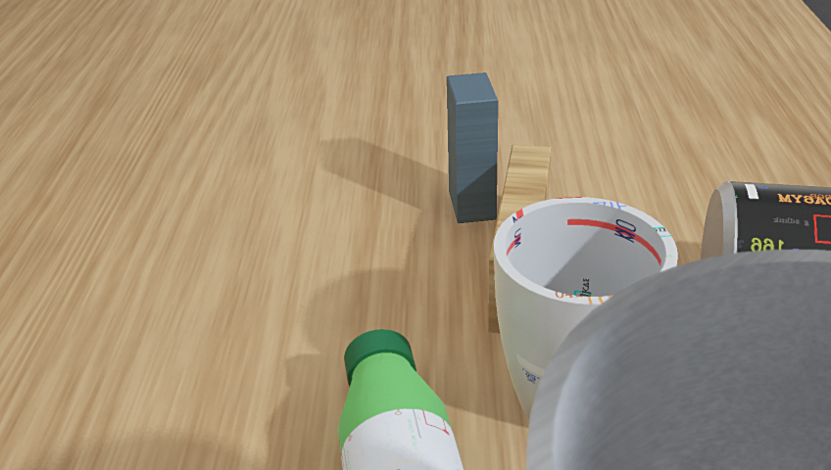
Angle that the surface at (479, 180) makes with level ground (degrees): 90 degrees
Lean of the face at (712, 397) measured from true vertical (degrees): 0 degrees
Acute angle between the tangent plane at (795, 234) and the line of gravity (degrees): 58 degrees
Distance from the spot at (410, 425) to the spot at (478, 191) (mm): 199 mm
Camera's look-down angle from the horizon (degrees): 35 degrees
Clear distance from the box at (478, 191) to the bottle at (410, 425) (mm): 131 mm
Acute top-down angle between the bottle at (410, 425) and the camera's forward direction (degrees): 9 degrees
